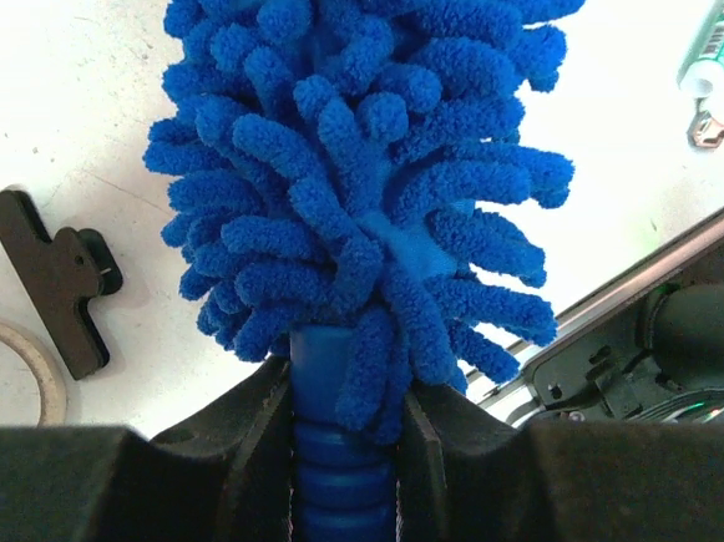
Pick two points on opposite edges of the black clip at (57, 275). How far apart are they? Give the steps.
Real size ~ 4.4 cm
Edge pixels: (27, 292), (108, 249)
Size in pixels = sqrt((108 - 27)**2 + (292 - 249)**2) = 92 px
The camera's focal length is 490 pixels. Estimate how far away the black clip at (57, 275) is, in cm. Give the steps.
Distance from the camera = focal length * real size / size in pixels = 490 * 4.4 / 92 = 23.4 cm
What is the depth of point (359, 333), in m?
0.095
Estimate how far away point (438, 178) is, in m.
0.091
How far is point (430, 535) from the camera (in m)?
0.068
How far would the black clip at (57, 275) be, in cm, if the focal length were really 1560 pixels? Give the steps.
Distance from the camera = focal length * real size / size in pixels = 1560 * 4.4 / 92 = 74.6 cm
